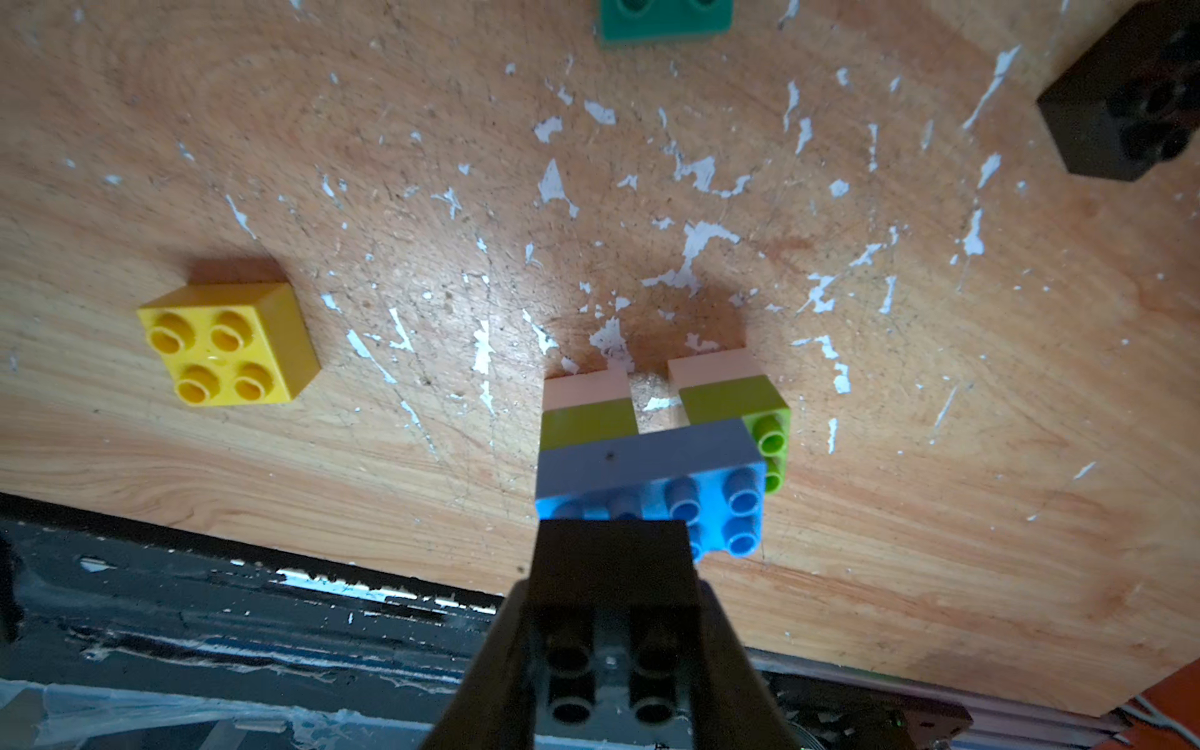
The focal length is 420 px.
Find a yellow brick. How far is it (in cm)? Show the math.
Pixel: (227, 334)
Endpoints: (225, 284), (232, 405)
Span in pixels = sqrt((232 - 225)^2 + (405 - 284)^2) = 121 px
Real span: about 3.6 cm
Depth = focal length * real span / span in pixels = 420 * 3.6 / 121 = 12.5 cm
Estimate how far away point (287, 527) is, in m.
0.18
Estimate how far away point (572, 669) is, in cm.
7.6
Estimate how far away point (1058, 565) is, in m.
0.25
